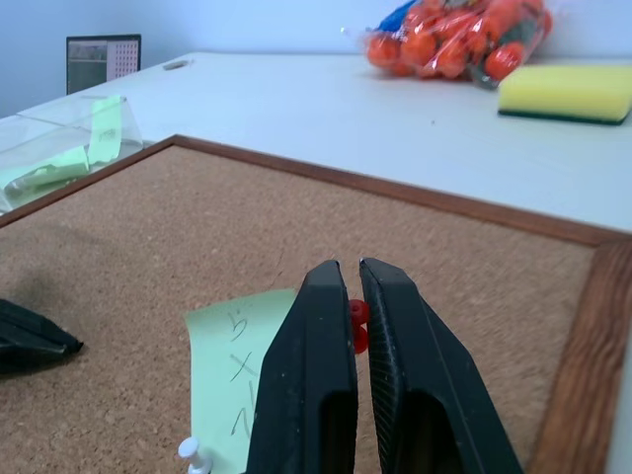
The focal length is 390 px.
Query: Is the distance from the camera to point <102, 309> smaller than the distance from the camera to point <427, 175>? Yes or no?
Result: Yes.
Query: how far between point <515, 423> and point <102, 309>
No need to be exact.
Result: 8 inches.
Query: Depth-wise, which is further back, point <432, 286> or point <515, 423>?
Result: Point <432, 286>.
